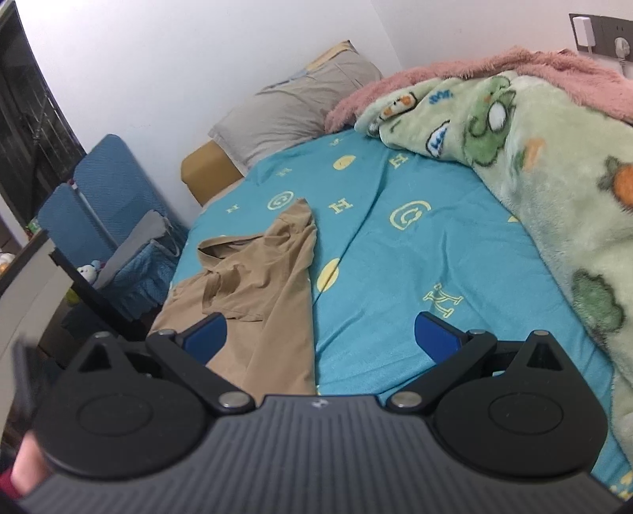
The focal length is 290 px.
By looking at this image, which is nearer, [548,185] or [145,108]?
[548,185]

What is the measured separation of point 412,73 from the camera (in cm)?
68.8

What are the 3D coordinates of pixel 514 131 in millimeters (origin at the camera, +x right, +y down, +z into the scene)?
(259, -155, 313)

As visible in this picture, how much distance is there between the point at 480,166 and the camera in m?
0.414

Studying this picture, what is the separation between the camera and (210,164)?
1103mm

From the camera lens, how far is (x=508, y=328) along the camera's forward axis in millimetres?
254

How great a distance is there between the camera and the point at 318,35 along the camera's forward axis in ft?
3.398

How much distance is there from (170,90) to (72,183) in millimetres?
746

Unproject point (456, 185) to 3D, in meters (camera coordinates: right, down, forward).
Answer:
(0.237, -0.107, 0.475)

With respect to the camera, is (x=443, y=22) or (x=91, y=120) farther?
(x=91, y=120)

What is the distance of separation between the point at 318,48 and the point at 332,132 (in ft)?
1.510

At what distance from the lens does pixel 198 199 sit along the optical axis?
1.165 metres

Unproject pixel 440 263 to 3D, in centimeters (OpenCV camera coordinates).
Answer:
(16.0, 2.5, 37.6)

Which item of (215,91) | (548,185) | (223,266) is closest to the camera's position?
(548,185)

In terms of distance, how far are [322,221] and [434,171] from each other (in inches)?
9.63

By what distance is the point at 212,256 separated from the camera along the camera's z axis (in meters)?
0.580

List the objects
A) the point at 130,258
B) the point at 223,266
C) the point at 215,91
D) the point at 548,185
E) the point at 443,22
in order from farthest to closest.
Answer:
1. the point at 215,91
2. the point at 130,258
3. the point at 443,22
4. the point at 223,266
5. the point at 548,185

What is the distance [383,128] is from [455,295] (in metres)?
0.512

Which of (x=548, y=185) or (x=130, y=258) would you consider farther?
(x=130, y=258)

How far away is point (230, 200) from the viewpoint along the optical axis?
937 millimetres

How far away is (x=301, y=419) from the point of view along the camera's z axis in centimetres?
5.1

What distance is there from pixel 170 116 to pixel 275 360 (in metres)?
1.218

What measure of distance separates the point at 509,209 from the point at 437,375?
39.1cm
